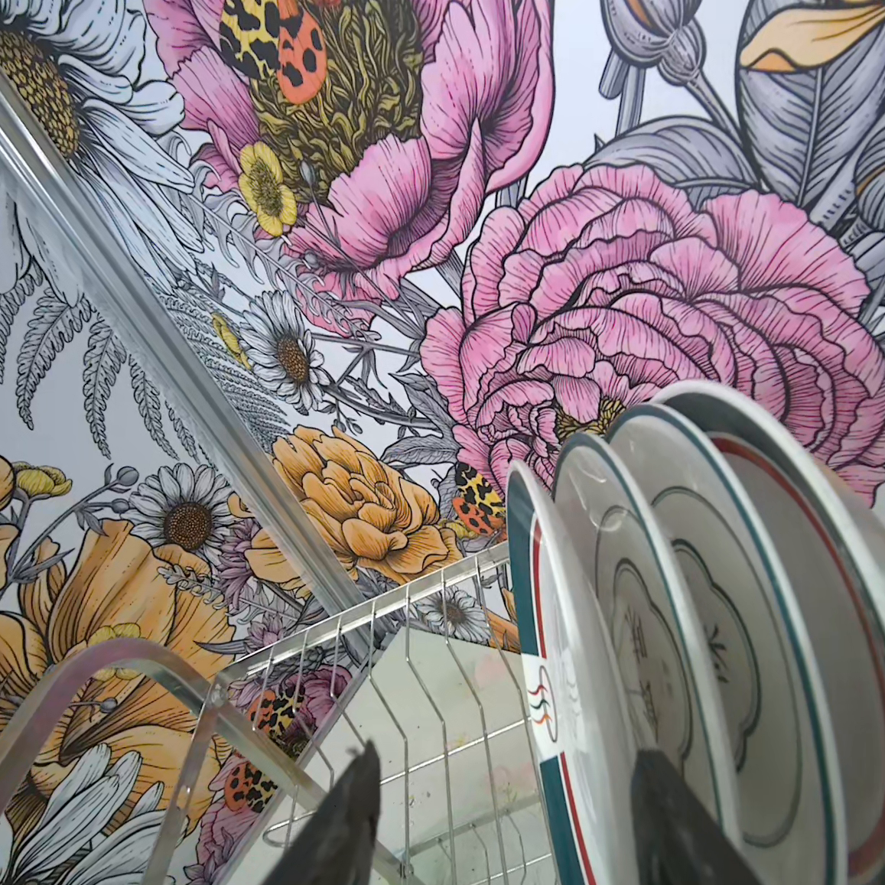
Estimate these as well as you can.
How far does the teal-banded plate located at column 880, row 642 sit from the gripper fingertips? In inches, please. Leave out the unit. 3.5
